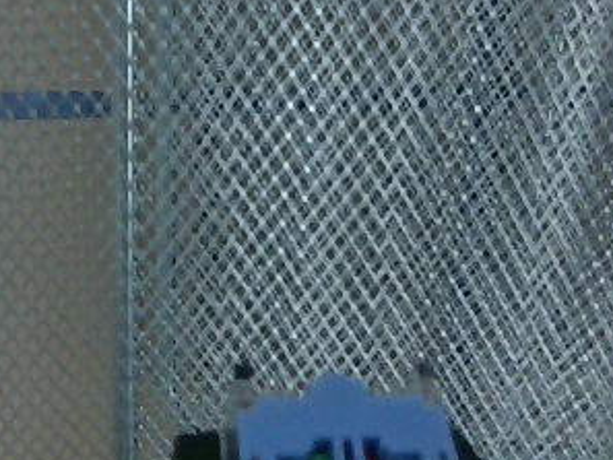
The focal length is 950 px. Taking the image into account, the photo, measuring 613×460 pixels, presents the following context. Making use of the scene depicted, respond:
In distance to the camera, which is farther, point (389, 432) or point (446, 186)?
point (446, 186)

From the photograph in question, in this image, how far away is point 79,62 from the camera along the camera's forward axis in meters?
0.32

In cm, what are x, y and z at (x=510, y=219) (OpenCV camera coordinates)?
(7.1, -0.4, 34.0)

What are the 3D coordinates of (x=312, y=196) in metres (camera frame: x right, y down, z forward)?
(0.002, -0.012, 0.337)

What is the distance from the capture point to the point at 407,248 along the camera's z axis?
13.59 inches

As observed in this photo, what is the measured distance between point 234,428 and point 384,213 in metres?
0.20

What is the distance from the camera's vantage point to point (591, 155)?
330mm

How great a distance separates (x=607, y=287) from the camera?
34.8cm

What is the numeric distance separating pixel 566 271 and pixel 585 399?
0.05 metres

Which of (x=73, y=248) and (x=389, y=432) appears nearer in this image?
(x=389, y=432)

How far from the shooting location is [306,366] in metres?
0.36

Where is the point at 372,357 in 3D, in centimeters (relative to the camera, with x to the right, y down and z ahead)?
(2.4, 4.7, 36.2)

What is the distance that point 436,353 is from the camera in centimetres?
36.0

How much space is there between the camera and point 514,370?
36.1 cm

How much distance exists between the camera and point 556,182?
0.33 m

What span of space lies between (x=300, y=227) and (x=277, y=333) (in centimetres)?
4.3

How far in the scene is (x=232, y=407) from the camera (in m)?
0.15

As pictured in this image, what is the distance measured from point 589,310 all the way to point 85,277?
7.24 inches

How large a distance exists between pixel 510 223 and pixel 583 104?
0.05m

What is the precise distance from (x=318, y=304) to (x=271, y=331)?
0.02m
